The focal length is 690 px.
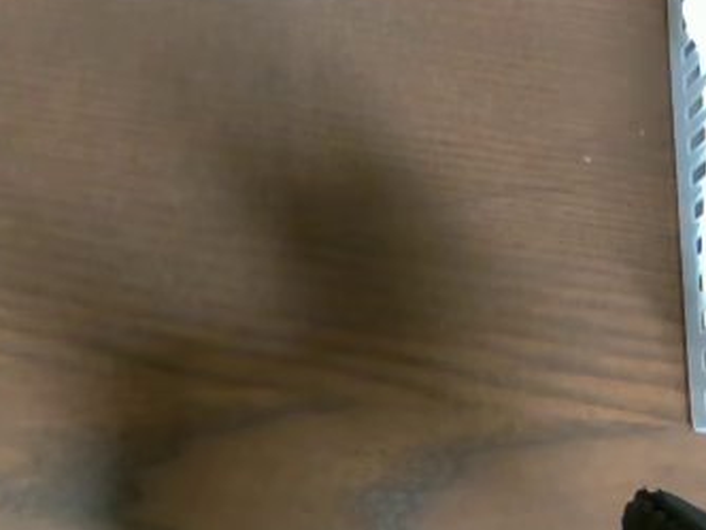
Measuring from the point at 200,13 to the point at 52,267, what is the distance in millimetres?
117

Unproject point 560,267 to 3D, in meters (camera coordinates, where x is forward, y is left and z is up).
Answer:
(0.254, -0.073, -0.001)

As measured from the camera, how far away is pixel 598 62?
0.945ft

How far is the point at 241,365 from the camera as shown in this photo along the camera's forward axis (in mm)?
226

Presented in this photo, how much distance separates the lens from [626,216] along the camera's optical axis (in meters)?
0.265

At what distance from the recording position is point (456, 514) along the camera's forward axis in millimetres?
220

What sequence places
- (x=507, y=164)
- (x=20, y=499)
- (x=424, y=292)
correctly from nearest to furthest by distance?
(x=20, y=499) < (x=424, y=292) < (x=507, y=164)

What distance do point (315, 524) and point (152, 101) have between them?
16.1 centimetres

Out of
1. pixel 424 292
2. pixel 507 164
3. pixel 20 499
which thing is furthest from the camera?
pixel 507 164

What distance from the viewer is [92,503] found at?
205 mm

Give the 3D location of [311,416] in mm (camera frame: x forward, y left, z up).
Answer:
(224, 14, -49)

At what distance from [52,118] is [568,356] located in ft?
0.667

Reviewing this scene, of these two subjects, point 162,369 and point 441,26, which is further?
point 441,26

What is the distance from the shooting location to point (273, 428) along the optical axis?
221 millimetres

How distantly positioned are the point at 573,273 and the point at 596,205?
0.030 m

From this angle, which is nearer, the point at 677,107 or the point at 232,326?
the point at 232,326

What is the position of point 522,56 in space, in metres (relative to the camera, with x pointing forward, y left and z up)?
(0.284, -0.067, 0.083)

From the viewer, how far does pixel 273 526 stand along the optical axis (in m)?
0.211

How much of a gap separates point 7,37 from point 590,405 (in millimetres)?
252

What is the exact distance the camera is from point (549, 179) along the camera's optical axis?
26.6 centimetres

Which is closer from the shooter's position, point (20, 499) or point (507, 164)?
point (20, 499)

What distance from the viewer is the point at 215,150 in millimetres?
251

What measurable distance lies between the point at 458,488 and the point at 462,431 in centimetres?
1.8
